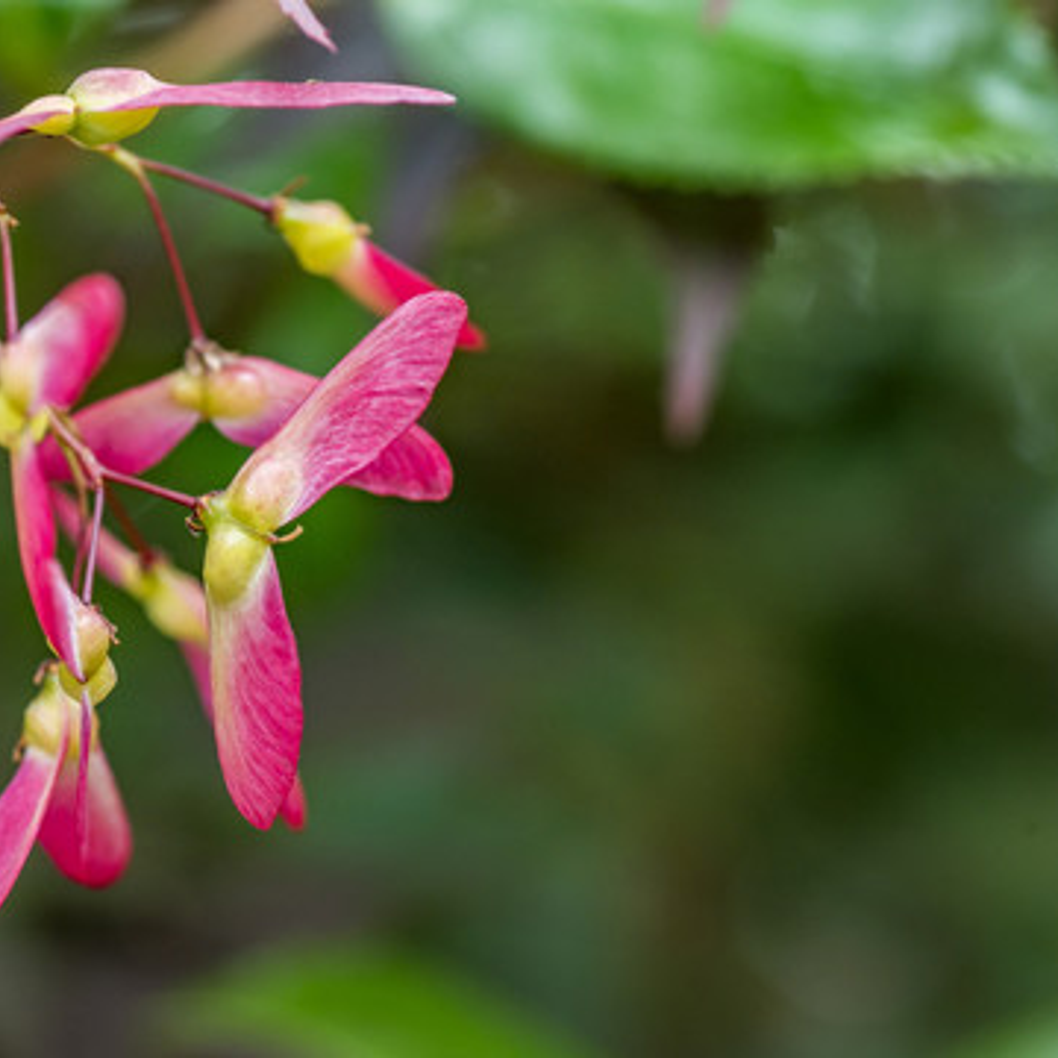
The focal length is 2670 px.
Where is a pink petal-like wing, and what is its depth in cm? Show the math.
Location: (283, 95)
Opposite edges: (104, 107), (448, 95)
Span in the image = √((448 − 104)² + (107 − 95)²) = 344 px
Physical span ≈ 1.9 cm
Distance = focal length × physical span ÷ span in the image = 2670 × 1.9 ÷ 344 = 14.7 cm
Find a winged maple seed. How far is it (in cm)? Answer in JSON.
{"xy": [139, 110], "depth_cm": 15.1}
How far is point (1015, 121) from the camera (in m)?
0.234
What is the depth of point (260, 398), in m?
0.165
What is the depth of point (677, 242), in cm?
23.9
